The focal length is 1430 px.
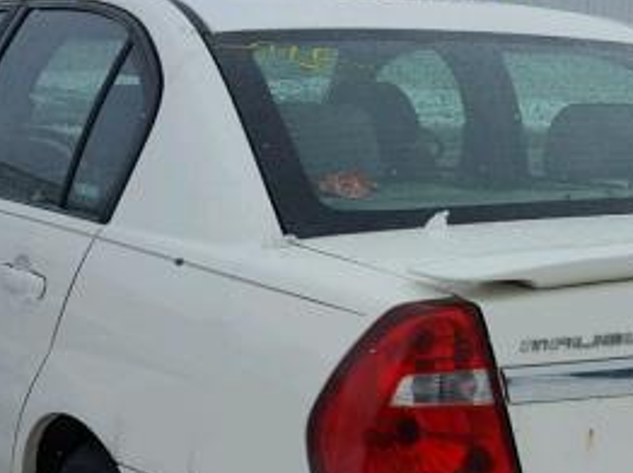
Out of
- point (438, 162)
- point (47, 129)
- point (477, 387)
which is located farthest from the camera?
point (47, 129)

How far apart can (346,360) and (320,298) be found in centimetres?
15

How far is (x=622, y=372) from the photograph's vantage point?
212 cm

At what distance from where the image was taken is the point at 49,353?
3.01m

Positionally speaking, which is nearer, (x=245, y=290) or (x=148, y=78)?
(x=245, y=290)

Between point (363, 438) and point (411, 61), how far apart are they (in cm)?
128

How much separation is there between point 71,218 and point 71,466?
0.54m

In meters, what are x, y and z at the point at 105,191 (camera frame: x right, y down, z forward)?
(-0.44, -0.09, 3.04)

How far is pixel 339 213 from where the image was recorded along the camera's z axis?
8.55ft

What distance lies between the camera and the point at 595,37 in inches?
141

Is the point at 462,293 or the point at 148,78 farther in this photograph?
the point at 148,78

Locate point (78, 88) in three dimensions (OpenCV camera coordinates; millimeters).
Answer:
(-549, -341, 3402)

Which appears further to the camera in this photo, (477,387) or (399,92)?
(399,92)

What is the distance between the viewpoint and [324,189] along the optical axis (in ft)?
8.75

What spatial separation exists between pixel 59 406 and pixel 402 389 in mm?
1056

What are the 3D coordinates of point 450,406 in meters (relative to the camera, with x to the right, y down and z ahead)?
(0.20, 0.25, 2.10)

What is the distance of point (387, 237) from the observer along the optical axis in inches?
99.0

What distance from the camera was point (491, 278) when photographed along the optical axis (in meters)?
2.09

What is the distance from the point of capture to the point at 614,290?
214 centimetres

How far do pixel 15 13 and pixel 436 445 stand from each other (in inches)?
90.7

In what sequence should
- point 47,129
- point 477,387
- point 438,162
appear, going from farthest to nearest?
point 47,129 → point 438,162 → point 477,387

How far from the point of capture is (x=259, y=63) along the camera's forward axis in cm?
298

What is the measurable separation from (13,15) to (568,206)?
6.05 feet
